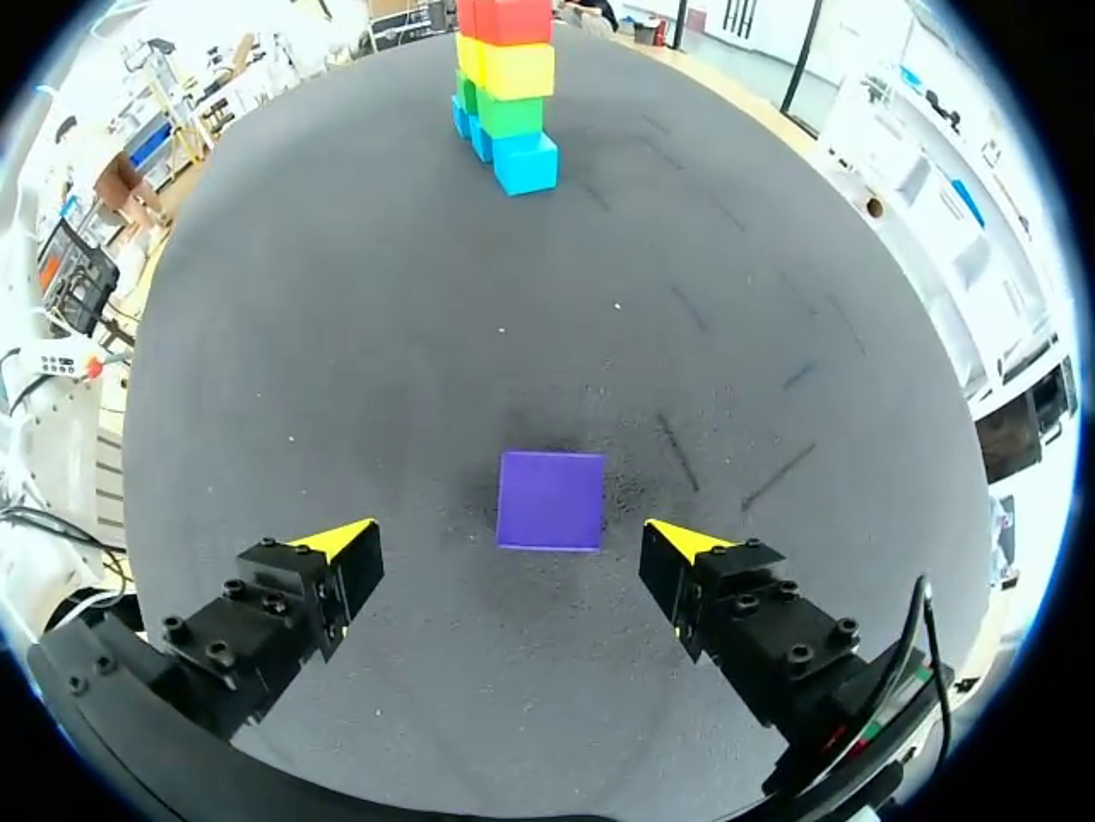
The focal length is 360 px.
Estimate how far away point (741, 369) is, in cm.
14.8
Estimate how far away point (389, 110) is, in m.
0.258
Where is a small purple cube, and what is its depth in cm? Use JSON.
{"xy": [550, 492], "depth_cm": 10.2}
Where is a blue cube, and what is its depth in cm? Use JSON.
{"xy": [526, 158], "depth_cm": 16.8}
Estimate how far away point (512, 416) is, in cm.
14.3
